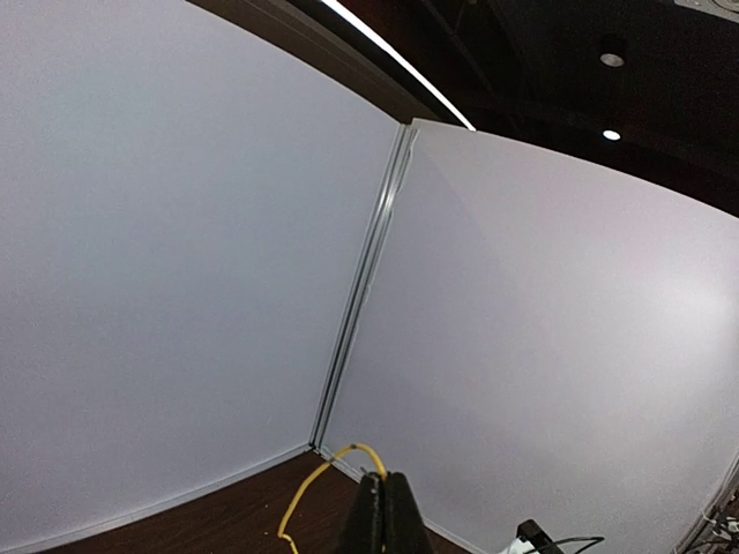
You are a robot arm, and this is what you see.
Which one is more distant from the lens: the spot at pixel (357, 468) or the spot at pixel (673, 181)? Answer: The farther one is the spot at pixel (673, 181).
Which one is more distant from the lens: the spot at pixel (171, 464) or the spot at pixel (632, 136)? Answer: The farther one is the spot at pixel (632, 136).
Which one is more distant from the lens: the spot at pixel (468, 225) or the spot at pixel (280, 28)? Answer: The farther one is the spot at pixel (280, 28).
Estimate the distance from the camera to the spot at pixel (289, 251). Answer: About 79.2 centimeters.
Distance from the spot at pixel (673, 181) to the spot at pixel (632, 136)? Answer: Roughly 63.3 centimeters.
